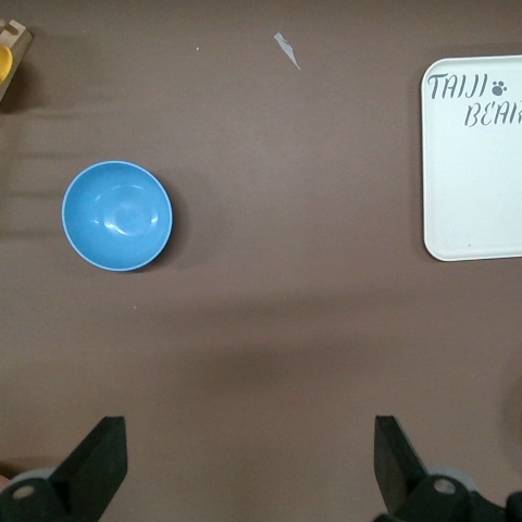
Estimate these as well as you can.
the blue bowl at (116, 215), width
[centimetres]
Somewhere near 13 cm.
